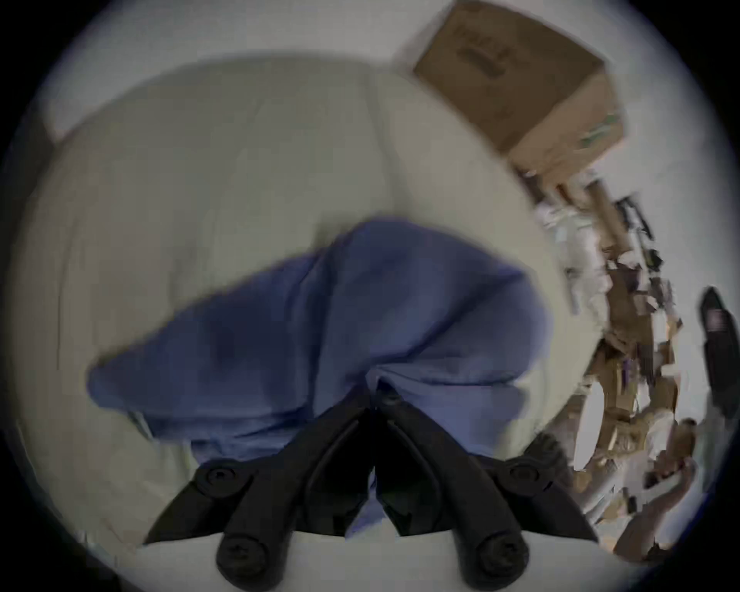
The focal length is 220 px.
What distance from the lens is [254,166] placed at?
174 millimetres

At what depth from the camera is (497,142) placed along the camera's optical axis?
1.397 ft

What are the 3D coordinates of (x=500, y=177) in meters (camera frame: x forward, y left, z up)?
(0.340, -0.256, 0.236)

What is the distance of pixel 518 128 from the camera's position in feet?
1.254

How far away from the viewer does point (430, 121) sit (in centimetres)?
30.4

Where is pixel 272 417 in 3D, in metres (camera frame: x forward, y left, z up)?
(0.132, 0.070, -0.087)

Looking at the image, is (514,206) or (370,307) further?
(514,206)

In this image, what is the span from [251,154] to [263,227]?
0.097 m

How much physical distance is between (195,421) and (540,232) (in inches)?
22.87

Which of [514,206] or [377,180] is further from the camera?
[514,206]

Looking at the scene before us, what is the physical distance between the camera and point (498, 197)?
1.012 ft

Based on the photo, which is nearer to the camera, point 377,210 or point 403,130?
point 377,210

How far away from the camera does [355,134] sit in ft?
0.752

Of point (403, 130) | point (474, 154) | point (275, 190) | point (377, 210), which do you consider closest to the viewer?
point (275, 190)

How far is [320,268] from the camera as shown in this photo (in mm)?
170

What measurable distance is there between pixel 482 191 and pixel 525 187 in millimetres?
214

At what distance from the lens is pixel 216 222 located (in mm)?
151

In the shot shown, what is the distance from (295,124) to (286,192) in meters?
0.118

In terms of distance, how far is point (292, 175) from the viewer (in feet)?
0.610

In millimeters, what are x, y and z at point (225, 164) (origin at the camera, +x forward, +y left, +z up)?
(164, 147, 135)

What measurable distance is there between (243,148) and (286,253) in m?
0.142

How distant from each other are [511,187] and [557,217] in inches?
7.78

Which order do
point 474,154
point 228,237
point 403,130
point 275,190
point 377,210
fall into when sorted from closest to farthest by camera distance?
point 228,237, point 275,190, point 377,210, point 403,130, point 474,154
